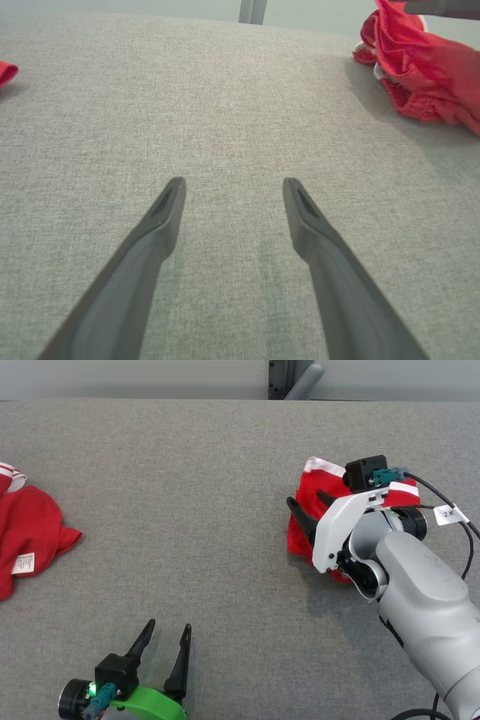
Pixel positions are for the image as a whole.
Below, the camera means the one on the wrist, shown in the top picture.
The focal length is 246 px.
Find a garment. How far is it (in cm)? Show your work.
Position in the image: (436, 75)
Edge pixels: (431, 121), (471, 48)
Apparent size = sqrt((471 - 431)**2 + (121 - 48)**2) = 83 px
Real size ~ 6.2 cm
Depth = focal length * real size / apparent size = 246 * 6.2 / 83 = 18.4 cm
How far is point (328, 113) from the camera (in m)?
0.202
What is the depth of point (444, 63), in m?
0.184
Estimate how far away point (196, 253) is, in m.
0.121
